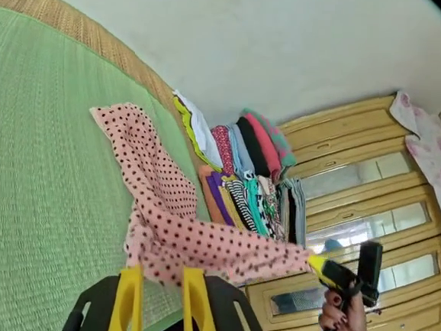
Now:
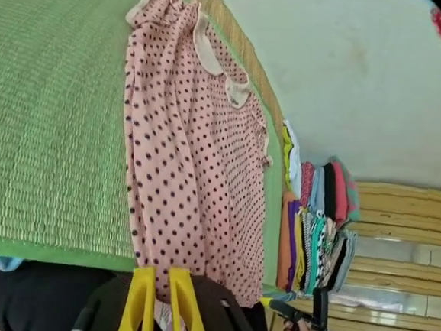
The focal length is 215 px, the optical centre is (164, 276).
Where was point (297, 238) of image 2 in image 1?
[232, 212]
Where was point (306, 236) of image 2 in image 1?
[241, 207]
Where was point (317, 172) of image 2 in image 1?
[232, 132]
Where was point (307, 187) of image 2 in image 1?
[227, 152]
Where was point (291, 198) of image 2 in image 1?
[208, 171]
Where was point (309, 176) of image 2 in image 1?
[224, 139]
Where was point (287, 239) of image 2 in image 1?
[219, 218]
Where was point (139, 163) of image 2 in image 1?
moved
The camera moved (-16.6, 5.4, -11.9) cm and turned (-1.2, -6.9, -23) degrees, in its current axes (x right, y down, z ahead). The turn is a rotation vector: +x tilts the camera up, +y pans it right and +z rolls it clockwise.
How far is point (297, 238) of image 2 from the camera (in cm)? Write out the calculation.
Same point in image 1: (232, 212)
Lens distortion: too large to triangulate
Depth ≈ 75.6 cm
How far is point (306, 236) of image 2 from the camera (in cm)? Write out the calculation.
Same point in image 1: (241, 207)
Lens distortion: too large to triangulate
Depth ≈ 74.4 cm
